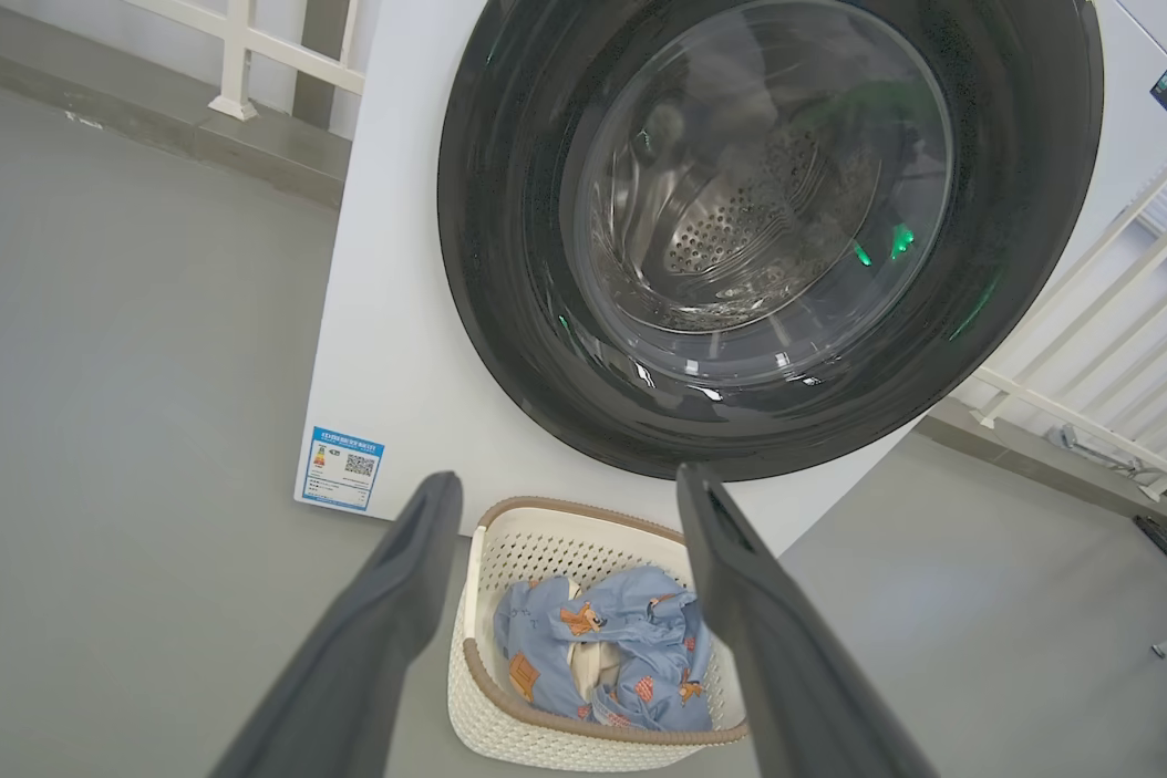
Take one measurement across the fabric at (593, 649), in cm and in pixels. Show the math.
Physical size ~ 20.1 cm
Endpoints: (501, 650), (709, 648)
Apparent size = sqrt((709 - 501)**2 + (650 - 648)**2) = 208 px
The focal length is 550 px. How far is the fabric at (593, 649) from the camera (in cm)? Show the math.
Depth = focal length * physical size / apparent size = 550 * 20.1 / 208 = 53.1 cm
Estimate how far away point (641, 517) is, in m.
0.63
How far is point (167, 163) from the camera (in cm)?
98.7
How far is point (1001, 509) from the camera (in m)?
1.41
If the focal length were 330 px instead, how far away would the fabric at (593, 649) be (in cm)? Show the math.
Depth = focal length * physical size / apparent size = 330 * 20.1 / 208 = 31.9 cm
